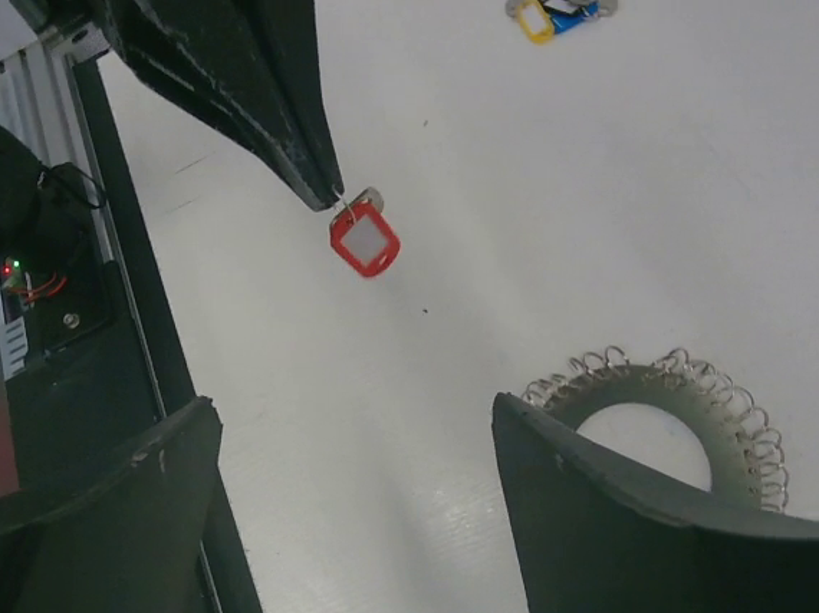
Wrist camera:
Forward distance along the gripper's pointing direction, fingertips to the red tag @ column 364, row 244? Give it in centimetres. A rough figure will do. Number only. 8
